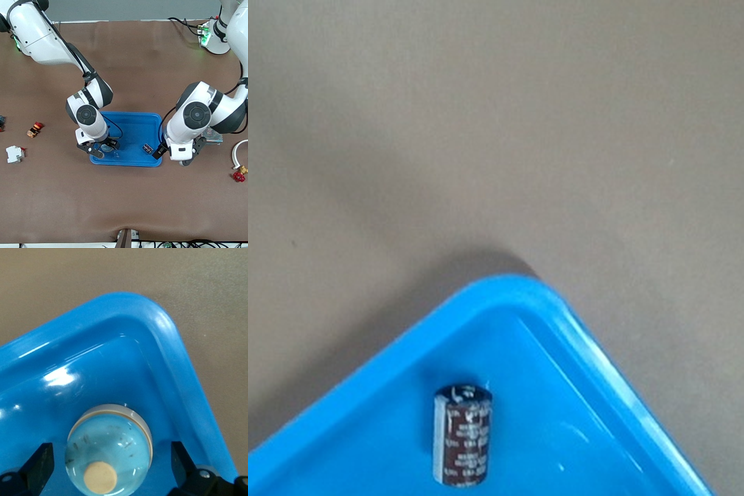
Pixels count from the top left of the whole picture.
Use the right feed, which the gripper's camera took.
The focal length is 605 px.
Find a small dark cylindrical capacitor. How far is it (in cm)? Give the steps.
Position in the image: (464, 436)
Edge pixels: (462, 384), (462, 487)
Size in the image = 487 - 384 = 103 px
Real size ≈ 5.2 cm
Distance = focal length * real size / size in the image = 605 * 5.2 / 103 = 30.5 cm
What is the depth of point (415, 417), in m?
0.328
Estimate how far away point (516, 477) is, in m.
0.338
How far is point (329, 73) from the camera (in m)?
0.288
